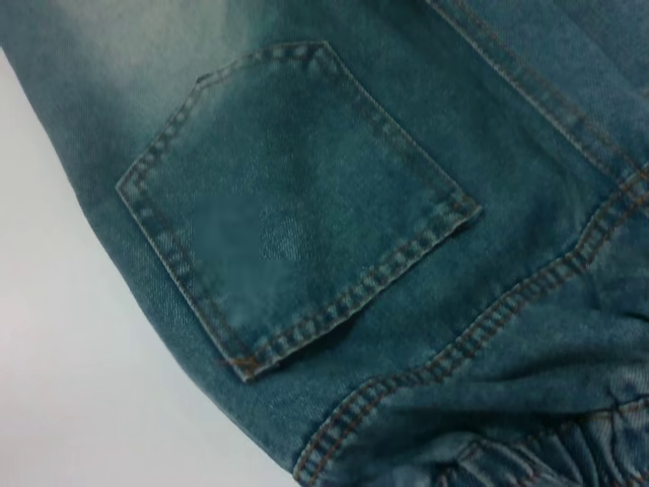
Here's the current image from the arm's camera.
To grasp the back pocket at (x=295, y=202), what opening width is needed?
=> 0.115 meters
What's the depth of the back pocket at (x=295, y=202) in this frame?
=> 0.258 meters
